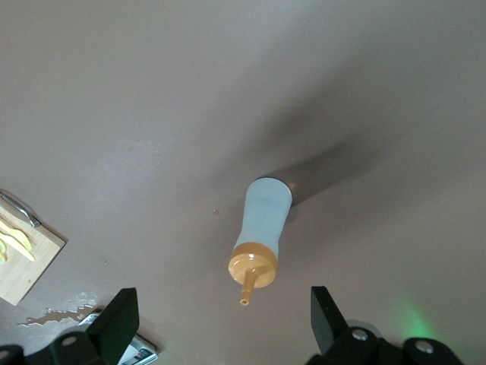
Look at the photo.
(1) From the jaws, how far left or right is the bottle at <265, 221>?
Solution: 3.8 cm to the right
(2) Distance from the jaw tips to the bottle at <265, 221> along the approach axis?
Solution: 20.5 cm
